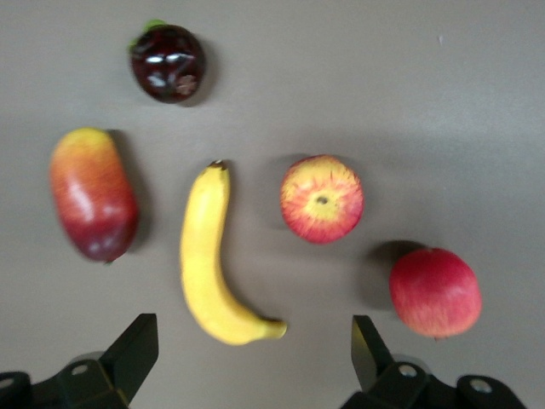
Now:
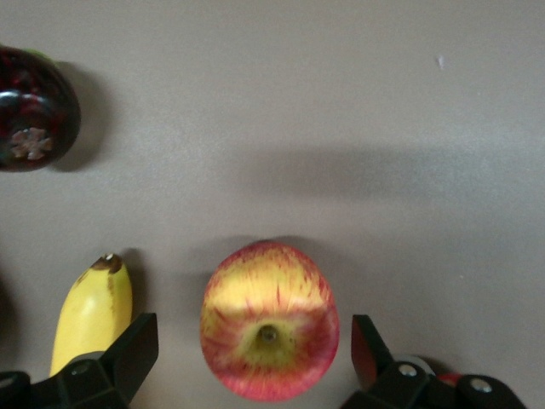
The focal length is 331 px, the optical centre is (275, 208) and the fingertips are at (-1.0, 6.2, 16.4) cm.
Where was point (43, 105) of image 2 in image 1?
[193, 61]
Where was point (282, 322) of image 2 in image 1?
[332, 192]
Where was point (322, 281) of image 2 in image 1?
[355, 173]
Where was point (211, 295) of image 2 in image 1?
[290, 178]
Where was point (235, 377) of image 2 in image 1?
[303, 225]
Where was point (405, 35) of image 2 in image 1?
[418, 20]
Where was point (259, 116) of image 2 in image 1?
[316, 73]
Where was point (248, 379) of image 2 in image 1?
[310, 226]
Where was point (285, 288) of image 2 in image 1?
[335, 172]
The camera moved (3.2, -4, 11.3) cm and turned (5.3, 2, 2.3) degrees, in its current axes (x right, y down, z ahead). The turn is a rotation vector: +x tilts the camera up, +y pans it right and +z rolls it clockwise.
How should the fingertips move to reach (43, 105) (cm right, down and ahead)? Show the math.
Match in image 1: (193, 61)
Lens distortion: small
With the camera's turn undone = (193, 61) rotated by (-5.3, -2, -2.3) degrees = (179, 99)
Parallax in x = 179 - 43 = 136 px
Pixels from centre = 179 - 275 = -96 px
Depth = (focal length * move right - pixels from centre * move ahead) / parallax = (331 * 3.2 - (-96) * 11.3) / 136 = (1059.2 - (-1084.8)) / 136 = 2144 / 136 = 15.8 cm
Right of the camera = (x - centre x) * depth / focal length = (43 - 275) * 15.8 / 331 = -11.1 cm
Down from the camera = (y - centre y) * depth / focal length = (105 - 208) * 15.8 / 331 = -4.9 cm
From the fingertips = (right, down, depth) - fingertips = (-11.1, -4.9, 15.8) - (-1.0, 6.2, 16.4) = (-10.1, -11.1, -0.6) cm
Between the fingers? no
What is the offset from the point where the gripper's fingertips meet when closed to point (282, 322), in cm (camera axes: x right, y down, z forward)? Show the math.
Match in image 1: (332, 192)
Lens distortion: small
With the camera's turn undone = (332, 192) rotated by (-5.3, -2, -2.3) degrees = (320, 221)
Parallax in y = 221 - 322 = -101 px
Pixels from centre = 221 - 208 = 13 px
Depth = (focal length * move down - pixels from centre * move ahead) / parallax = (331 * (-4) - 13 * 11.3) / (-101) = (-1324 - 146.9) / (-101) = -1470.9 / (-101) = 14.6 cm
Right of the camera = (x - centre x) * depth / focal length = (282 - 275) * 14.6 / 331 = 0.3 cm
Down from the camera = (y - centre y) * depth / focal length = (322 - 208) * 14.6 / 331 = 5.0 cm
From the fingertips = (right, down, depth) - fingertips = (0.3, 5.0, 14.6) - (-1.0, 6.2, 16.4) = (1.3, -1.2, -1.8) cm
Between the fingers? maybe
